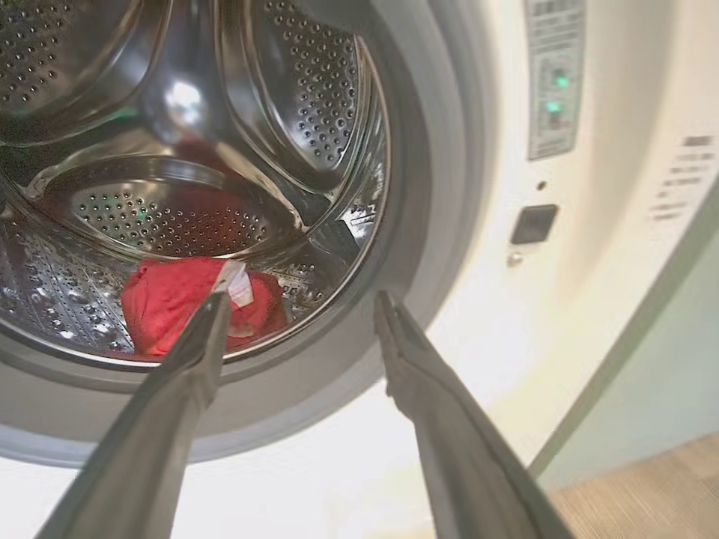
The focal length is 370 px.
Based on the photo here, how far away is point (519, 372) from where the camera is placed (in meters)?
0.265

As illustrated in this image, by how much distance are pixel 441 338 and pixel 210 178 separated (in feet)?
1.319

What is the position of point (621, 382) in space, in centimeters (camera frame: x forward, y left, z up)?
(34.2, -22.4, -9.7)

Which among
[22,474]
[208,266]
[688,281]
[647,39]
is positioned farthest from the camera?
[208,266]

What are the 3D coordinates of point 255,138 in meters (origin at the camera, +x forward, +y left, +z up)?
(0.487, 0.142, 0.180)

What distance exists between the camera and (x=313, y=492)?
30.4 cm

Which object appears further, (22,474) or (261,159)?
(261,159)

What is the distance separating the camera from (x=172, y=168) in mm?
475

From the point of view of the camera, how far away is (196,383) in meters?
0.078

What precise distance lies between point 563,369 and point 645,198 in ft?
0.443

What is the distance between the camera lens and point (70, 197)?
43.8 centimetres

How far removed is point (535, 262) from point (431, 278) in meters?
0.065

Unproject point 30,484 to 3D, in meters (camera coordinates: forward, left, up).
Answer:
(0.219, 0.221, -0.147)

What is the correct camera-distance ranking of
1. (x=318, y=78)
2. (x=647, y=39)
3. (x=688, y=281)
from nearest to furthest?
1. (x=647, y=39)
2. (x=688, y=281)
3. (x=318, y=78)

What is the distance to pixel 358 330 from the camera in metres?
0.248

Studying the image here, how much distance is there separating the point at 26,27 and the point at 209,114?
20.7 cm

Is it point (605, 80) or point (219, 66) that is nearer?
point (605, 80)

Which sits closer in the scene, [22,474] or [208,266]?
[22,474]

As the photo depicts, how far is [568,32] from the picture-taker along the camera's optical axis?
150mm

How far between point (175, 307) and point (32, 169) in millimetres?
287

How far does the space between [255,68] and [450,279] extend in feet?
1.273

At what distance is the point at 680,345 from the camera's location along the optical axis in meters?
0.337

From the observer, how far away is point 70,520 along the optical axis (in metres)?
0.047
